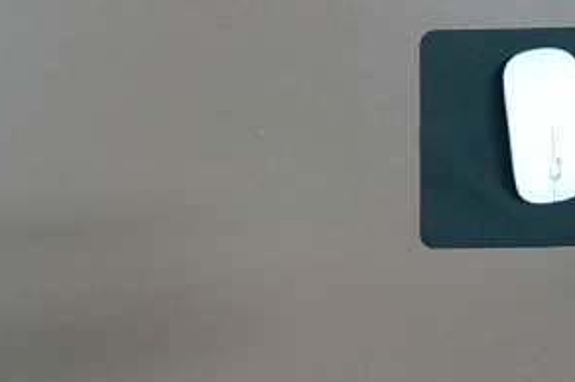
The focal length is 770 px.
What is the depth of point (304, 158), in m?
0.57
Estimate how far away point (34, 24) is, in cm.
56.5
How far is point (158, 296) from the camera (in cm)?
59.2
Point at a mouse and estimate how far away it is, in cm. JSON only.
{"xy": [546, 89], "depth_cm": 54.6}
